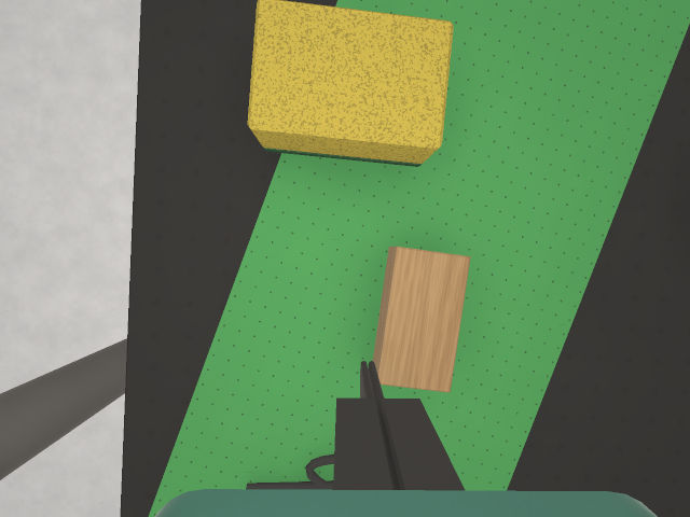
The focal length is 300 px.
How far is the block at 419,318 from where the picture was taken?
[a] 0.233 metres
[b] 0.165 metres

[b] 0.165 metres

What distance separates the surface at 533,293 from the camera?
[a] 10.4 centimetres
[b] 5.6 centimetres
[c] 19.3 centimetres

[c] 19.3 centimetres

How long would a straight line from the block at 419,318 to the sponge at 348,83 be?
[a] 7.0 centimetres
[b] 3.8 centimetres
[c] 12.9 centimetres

[c] 12.9 centimetres

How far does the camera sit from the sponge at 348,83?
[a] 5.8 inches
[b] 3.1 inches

[a] 5.8 inches

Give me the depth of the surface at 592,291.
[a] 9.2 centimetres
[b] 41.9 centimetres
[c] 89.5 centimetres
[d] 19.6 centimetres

[d] 19.6 centimetres

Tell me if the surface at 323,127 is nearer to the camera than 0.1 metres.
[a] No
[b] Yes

[a] No

